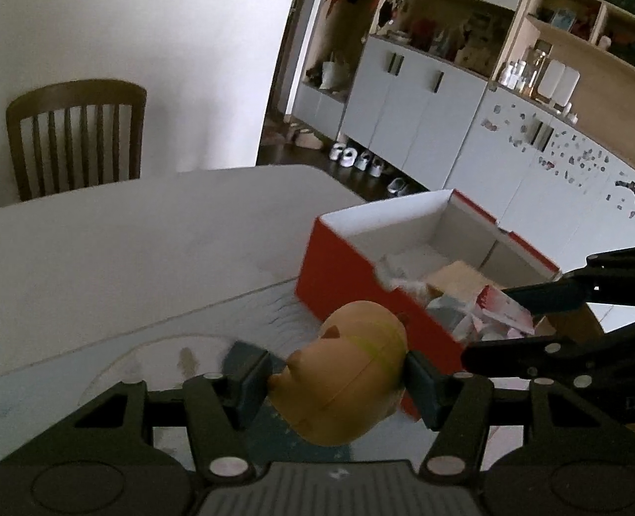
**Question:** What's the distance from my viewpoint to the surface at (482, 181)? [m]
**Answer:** 1.926 meters.

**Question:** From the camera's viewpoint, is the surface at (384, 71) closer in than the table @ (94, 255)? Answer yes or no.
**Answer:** No.

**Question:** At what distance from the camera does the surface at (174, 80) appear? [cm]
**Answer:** 105.2 centimeters.

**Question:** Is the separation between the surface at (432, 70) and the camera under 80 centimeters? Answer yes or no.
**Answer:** No.

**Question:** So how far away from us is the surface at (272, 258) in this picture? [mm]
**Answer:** 476 millimeters.

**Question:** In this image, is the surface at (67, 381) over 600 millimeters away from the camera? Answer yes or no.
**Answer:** No.

